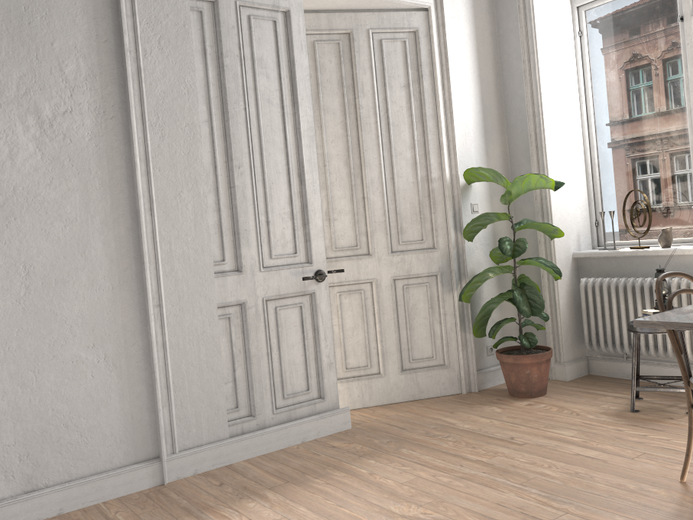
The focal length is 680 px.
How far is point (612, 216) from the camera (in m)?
4.95
